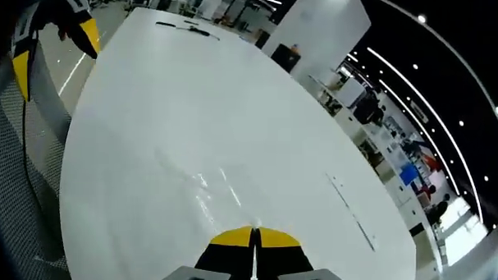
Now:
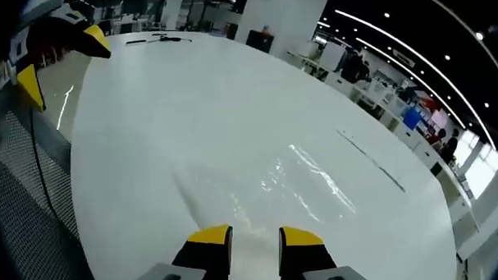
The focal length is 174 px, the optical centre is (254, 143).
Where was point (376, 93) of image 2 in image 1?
[382, 140]
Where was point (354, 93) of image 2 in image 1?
[360, 133]
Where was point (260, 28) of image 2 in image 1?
[290, 44]
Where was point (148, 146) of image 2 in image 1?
[140, 147]
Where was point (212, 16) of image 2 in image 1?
[249, 17]
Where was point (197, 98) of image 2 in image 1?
[201, 108]
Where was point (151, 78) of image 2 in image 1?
[165, 71]
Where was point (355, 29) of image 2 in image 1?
[381, 71]
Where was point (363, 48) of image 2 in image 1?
[383, 92]
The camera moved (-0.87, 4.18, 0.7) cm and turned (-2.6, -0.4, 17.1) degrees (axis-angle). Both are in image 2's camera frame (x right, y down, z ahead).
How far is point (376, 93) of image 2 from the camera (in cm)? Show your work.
Same point in image 1: (382, 140)
Lens distortion: too large to triangulate
Depth ≈ 174.7 cm
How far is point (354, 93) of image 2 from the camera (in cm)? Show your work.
Same point in image 1: (360, 133)
Lens distortion: too large to triangulate
Depth ≈ 201.7 cm
